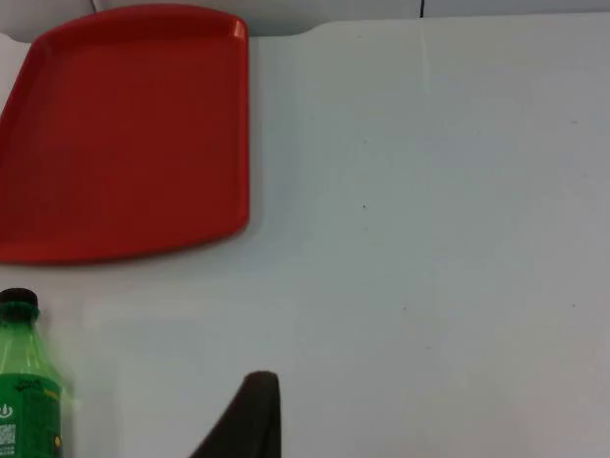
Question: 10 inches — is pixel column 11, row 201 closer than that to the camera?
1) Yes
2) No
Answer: 2

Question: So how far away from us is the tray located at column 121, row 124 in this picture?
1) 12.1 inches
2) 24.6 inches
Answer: 2

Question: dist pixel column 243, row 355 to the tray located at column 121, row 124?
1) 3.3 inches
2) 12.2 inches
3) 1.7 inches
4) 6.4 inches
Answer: 2

